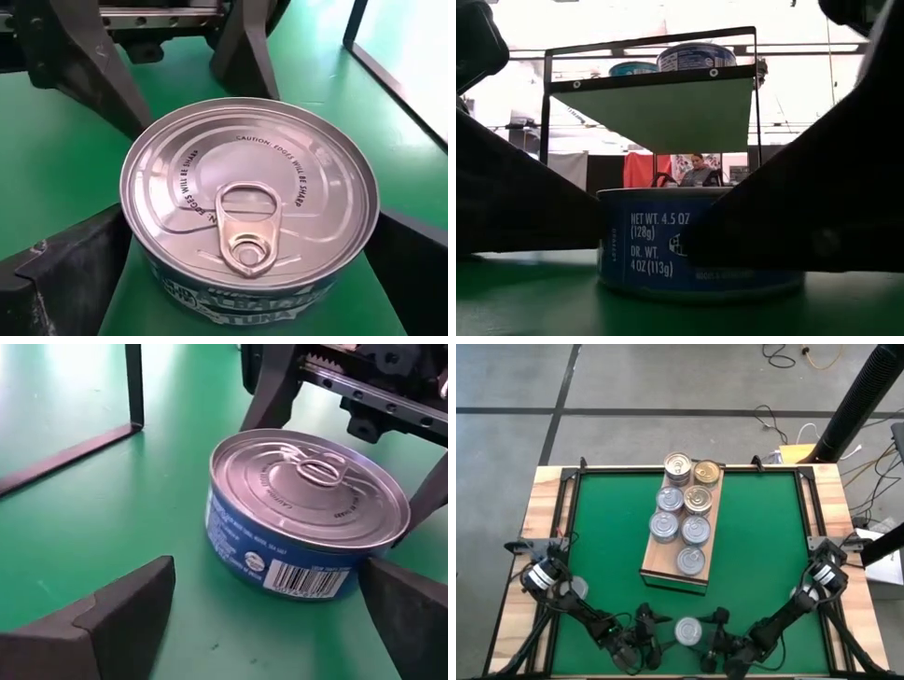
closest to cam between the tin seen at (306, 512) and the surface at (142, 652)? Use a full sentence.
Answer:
Between the surface at (142, 652) and the tin seen at (306, 512), the nearer to the camera turns out to be the surface at (142, 652).
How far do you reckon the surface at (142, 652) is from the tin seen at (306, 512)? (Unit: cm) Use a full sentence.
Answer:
Taking depth into account, the surface at (142, 652) and the tin seen at (306, 512) are 6.8 cm apart.
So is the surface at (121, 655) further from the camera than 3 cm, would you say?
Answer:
Yes.
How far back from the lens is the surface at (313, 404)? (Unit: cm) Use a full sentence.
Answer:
The surface at (313, 404) has a depth from the camera of 30.1 cm.
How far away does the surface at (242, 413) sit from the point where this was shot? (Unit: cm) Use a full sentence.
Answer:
Along the camera's viewing axis, the surface at (242, 413) is 26.7 cm out.
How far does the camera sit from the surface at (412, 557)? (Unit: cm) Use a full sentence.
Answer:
The distance from the camera to the surface at (412, 557) is 15.4 cm.
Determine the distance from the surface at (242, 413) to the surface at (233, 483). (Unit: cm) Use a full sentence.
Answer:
The direct distance between the surface at (242, 413) and the surface at (233, 483) works out to 17.1 cm.
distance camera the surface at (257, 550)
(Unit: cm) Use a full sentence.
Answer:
In this image, the depth of the surface at (257, 550) is roughly 10.7 cm.
